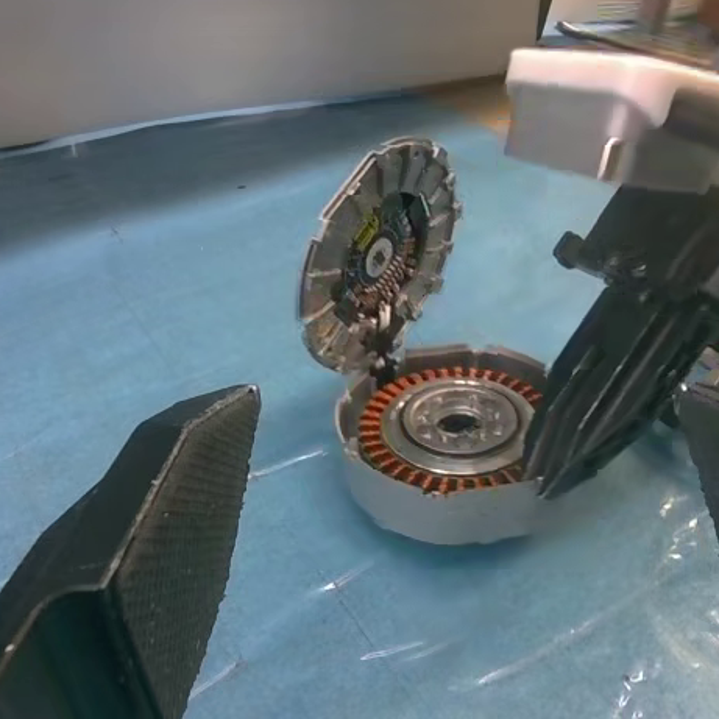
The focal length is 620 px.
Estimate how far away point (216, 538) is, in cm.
8.5
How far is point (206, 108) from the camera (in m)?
0.596
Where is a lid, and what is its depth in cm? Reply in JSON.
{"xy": [378, 251], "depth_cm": 21.6}
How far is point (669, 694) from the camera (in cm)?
17.3
